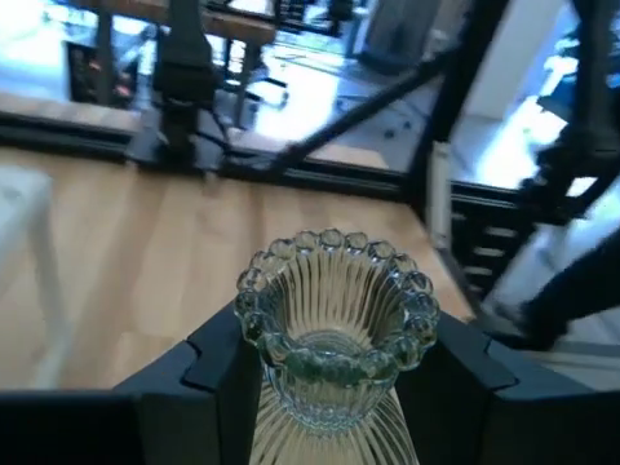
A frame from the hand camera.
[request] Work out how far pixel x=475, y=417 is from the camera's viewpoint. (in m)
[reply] 0.063 m
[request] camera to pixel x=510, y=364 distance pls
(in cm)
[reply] 6.7 cm
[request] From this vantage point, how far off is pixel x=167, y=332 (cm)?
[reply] 37.2 cm
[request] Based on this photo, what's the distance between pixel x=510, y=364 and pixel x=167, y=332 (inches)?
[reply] 13.9 in
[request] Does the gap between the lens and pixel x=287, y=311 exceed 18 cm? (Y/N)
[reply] N
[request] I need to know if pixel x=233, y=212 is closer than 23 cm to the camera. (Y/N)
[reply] N
